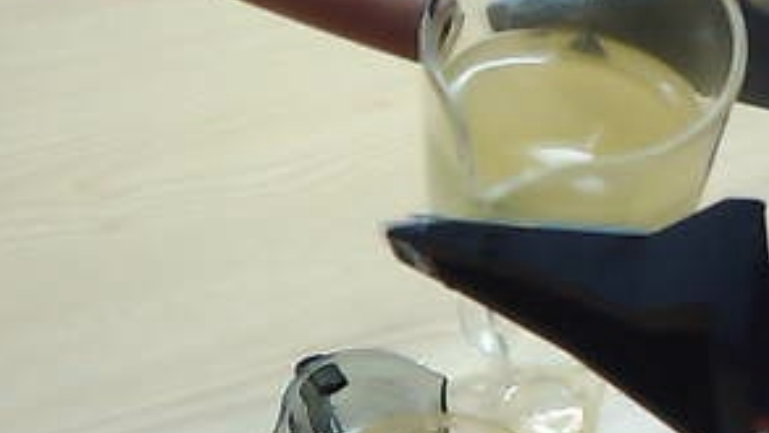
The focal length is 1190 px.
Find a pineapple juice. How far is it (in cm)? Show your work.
Location: (568, 119)
Opposite edges: (437, 118), (715, 136)
Size in the image = √((715 - 437)² + (136 - 118)²) = 279 px
Actual size ≈ 5.0 cm
Distance from the camera = focal length · actual size / size in the image = 1190 · 5.0 / 279 = 21.3 cm
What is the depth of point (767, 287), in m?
0.197
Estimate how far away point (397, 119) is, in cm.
64.9
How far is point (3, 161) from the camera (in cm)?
58.7
